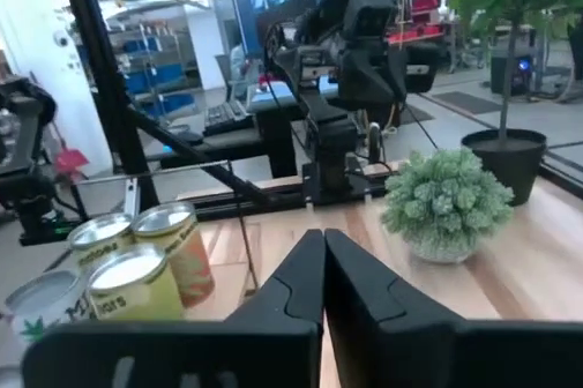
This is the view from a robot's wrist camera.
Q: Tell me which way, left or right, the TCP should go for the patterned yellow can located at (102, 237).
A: Aligning the TCP with the patterned yellow can located at (102, 237) requires a shift to the left.
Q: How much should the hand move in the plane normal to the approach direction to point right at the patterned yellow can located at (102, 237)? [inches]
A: The alignment correction needed for the patterned yellow can located at (102, 237) in the gripper's frame is 7.8 inches to the left and 5.1 inches down.
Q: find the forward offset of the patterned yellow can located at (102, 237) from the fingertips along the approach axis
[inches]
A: Along the tool axis, the patterned yellow can located at (102, 237) sits beyond the tool tip by 9.4 inches.
